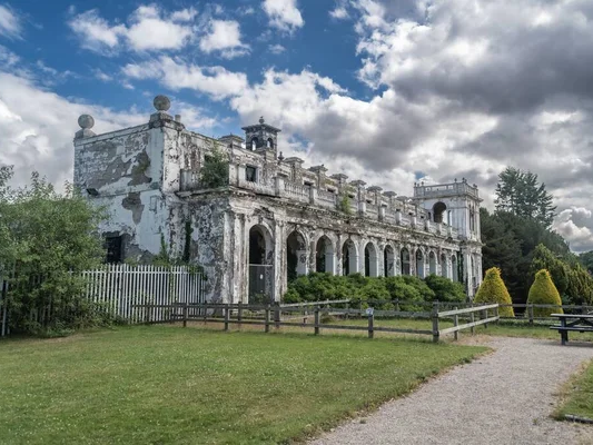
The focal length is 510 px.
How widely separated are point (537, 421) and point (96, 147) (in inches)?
896

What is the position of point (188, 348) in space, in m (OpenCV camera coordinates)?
(-2.51, 2.94, 11.91)

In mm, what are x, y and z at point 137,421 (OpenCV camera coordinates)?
(-1875, 2343, 6042)

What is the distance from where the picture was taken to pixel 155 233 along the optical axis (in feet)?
72.0

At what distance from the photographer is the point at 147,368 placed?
365 inches

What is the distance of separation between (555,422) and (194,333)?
11255 mm

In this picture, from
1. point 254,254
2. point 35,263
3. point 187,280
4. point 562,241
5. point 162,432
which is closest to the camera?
point 162,432

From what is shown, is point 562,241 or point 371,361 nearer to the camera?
point 371,361

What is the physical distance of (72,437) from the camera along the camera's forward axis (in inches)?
217

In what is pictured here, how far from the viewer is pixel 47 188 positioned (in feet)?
54.4

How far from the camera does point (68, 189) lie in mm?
17185

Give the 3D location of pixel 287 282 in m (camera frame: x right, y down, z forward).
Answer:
(-0.44, 2.96, 25.27)

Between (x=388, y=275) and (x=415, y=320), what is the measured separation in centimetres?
1172

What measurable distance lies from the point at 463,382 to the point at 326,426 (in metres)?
3.57

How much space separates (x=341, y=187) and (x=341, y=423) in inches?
1141

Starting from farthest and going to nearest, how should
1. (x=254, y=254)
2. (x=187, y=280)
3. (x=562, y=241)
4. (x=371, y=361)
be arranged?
(x=562, y=241), (x=254, y=254), (x=187, y=280), (x=371, y=361)

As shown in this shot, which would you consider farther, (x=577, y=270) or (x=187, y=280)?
(x=577, y=270)

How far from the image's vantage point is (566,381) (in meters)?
8.48

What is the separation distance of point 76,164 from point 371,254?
18.3 metres

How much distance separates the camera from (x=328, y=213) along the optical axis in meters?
27.5

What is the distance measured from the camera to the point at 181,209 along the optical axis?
22161 mm

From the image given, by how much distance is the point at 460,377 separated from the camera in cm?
897
